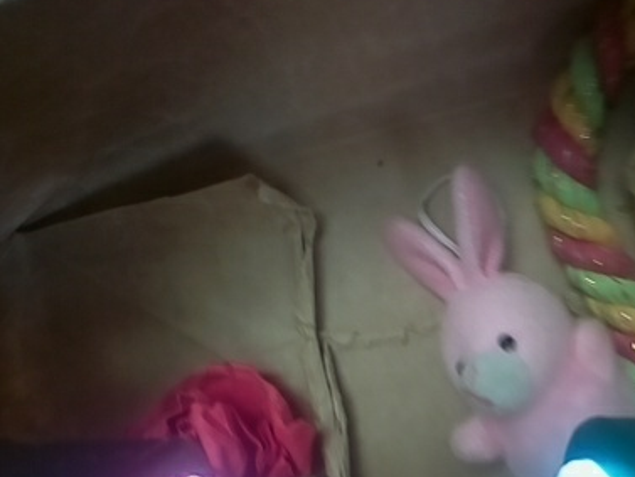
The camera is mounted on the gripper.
1. Find the depth of the red ball at x=234, y=423. [centimeters]
about 13.8 cm
2. Tell me how far into the scene the pink bunny at x=517, y=346 sits, measured from the camera. [centimeters]
about 12.8 cm
3. What is the distance between the camera and the spot at pixel x=403, y=300, in centimeters?
about 16.1 cm
4. Camera-to-spot at pixel x=322, y=354 range, in centimeters?
about 16.2 cm
